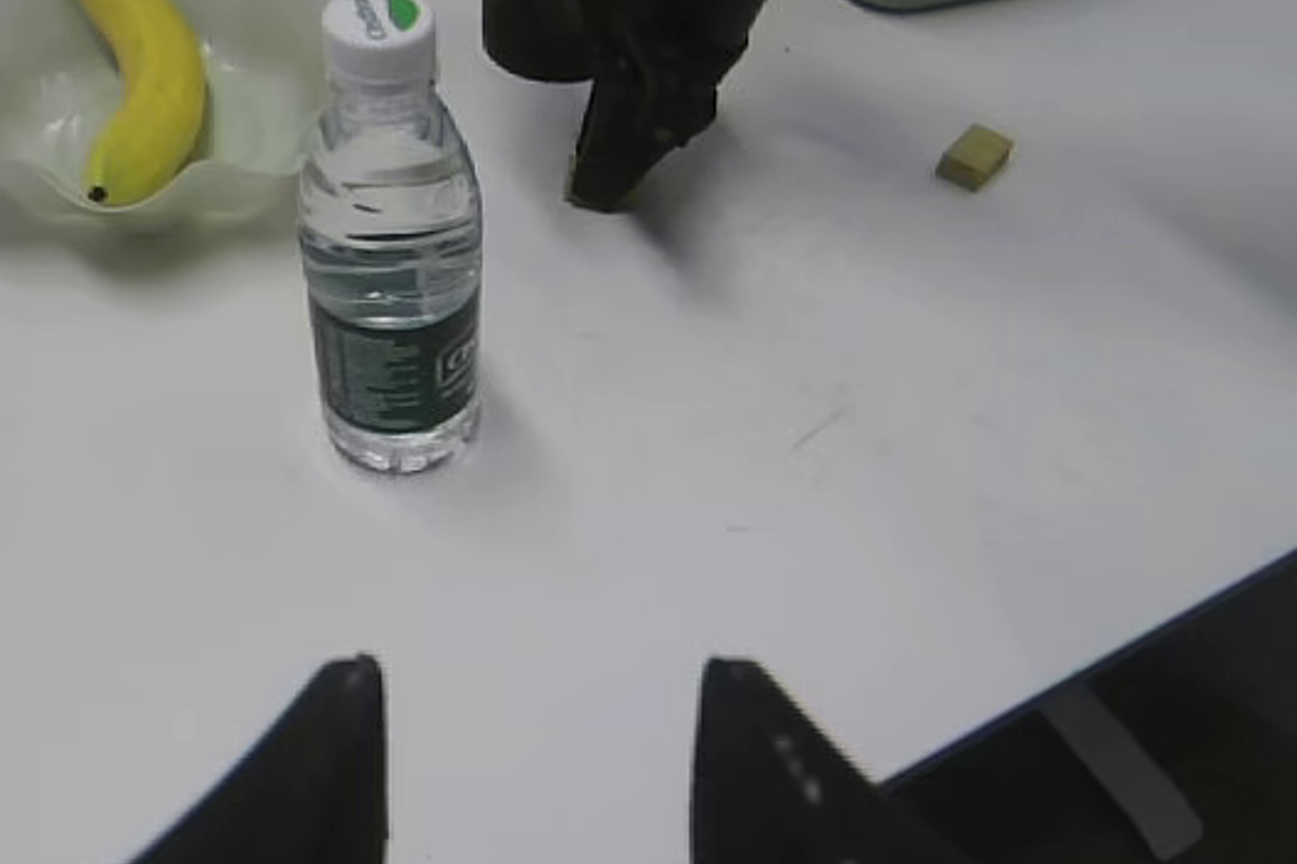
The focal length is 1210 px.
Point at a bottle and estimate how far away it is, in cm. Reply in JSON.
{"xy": [392, 200], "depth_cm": 35.5}
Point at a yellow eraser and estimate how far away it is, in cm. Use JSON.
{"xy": [983, 151], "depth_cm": 55.9}
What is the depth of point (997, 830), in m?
1.115
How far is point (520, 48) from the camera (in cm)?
60.4
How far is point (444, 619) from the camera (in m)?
0.404
